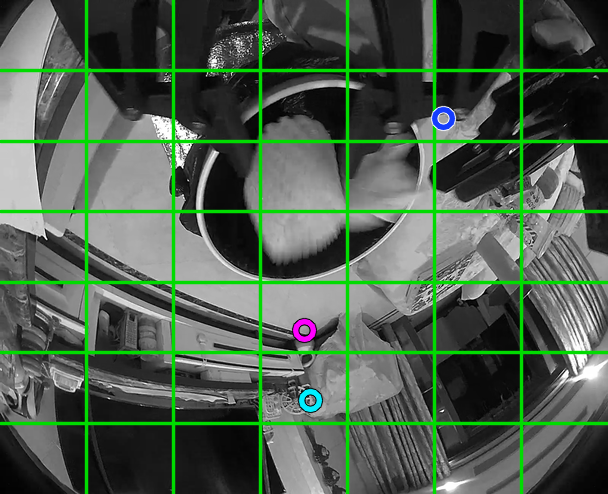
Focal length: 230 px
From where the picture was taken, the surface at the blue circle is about 0.2 meters away.
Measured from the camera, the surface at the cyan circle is 1.5 meters away.
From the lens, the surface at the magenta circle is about 1.8 meters away.
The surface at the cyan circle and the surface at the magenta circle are 0.6 meters apart.
